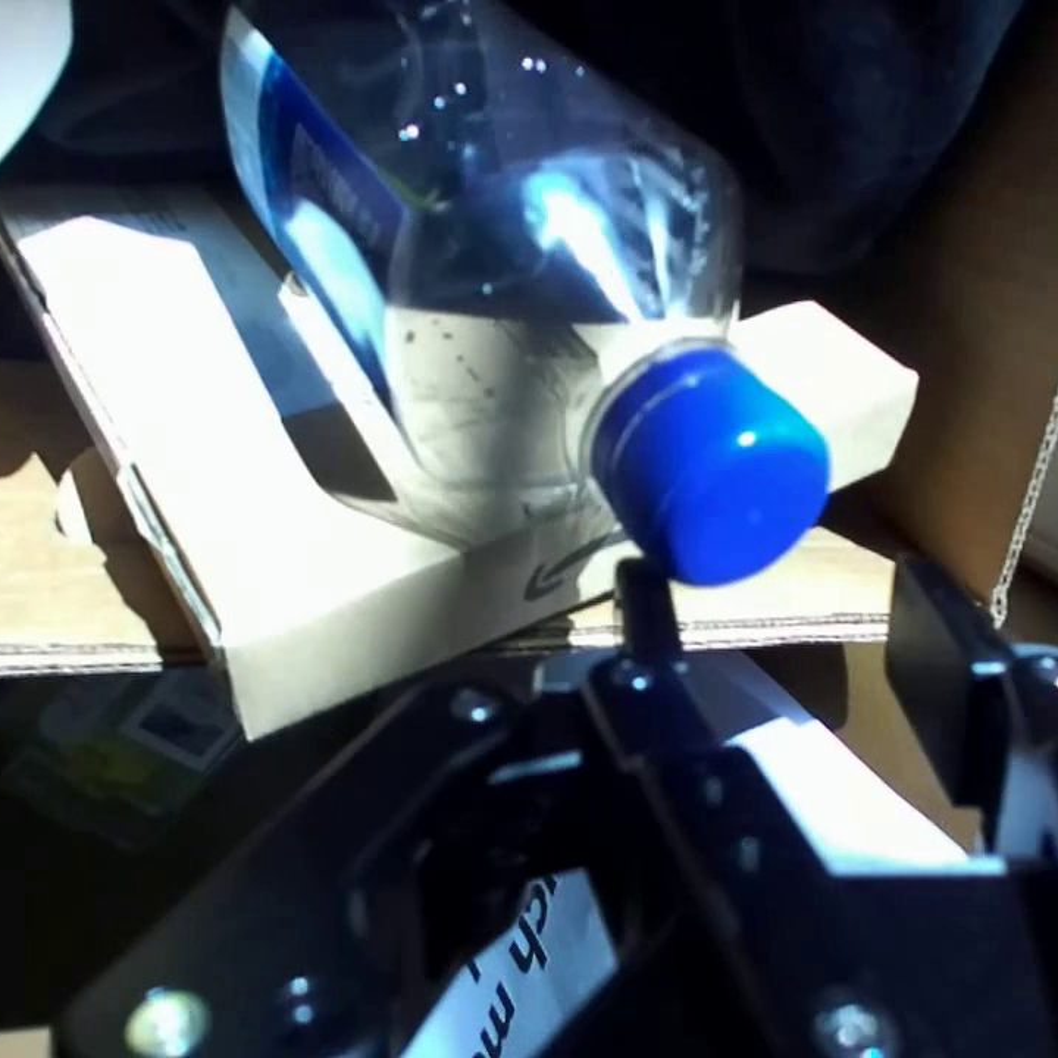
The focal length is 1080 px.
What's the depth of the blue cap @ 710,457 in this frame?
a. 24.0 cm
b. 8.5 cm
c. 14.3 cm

c

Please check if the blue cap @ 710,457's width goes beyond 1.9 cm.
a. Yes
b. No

a

